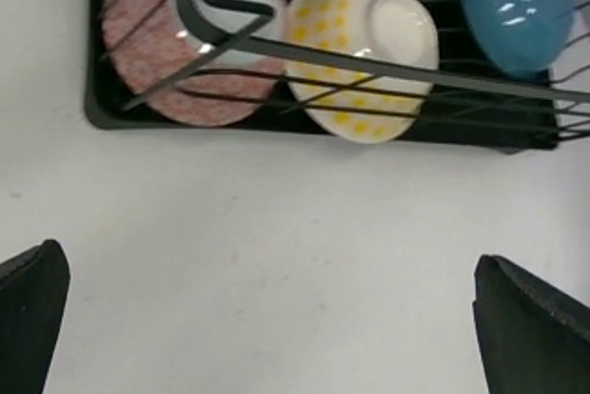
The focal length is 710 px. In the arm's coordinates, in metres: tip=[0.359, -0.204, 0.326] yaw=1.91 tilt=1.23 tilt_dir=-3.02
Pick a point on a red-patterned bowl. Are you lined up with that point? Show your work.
Red-patterned bowl: pixel (147, 42)
Where the gripper would land if lowered straight down: (4, 342)
Offset right in the image ≈ 0.038 m
Offset up in the image ≈ 0.157 m
Image right, in the arm's axes = (cos(yaw), sin(yaw)) = (cos(1.91), sin(1.91)) = (-0.333, 0.943)
Image up, in the arm's axes = (-sin(yaw), cos(yaw)) = (-0.943, -0.333)
Move = offset right · image right + offset up · image up = 0.038 · (-0.333, 0.943) + 0.157 · (-0.943, -0.333) = (-0.161, -0.016) m
New position = tip + move = (0.359, -0.204) + (-0.161, -0.016) = (0.198, -0.220) m
Distance to move = √((-0.161)² + (-0.016)²) = 0.162 m
Lined up (within 0.02 m)? 0.162 ≥ 0.02, so no
